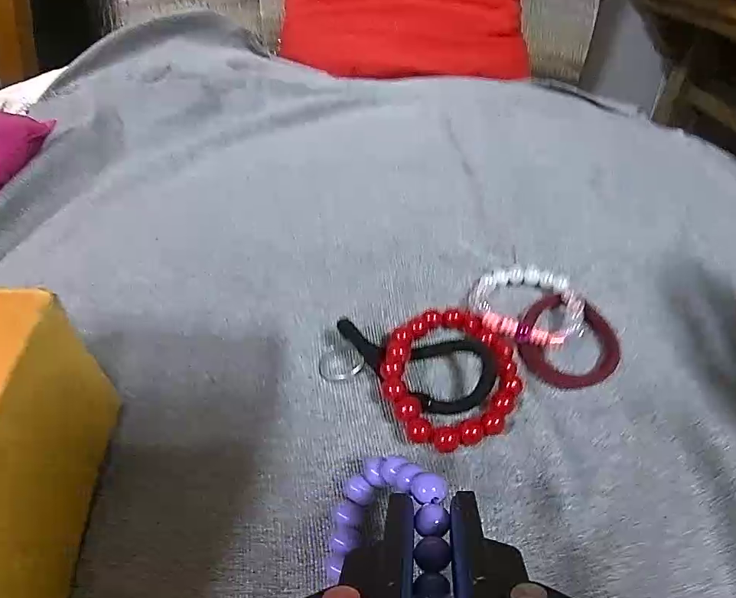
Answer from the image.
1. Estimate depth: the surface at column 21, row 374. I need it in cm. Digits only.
10.9
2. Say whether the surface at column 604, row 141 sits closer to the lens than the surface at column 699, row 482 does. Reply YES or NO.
NO
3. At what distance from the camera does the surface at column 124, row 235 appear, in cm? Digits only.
27.4
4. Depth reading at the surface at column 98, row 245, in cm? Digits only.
26.8
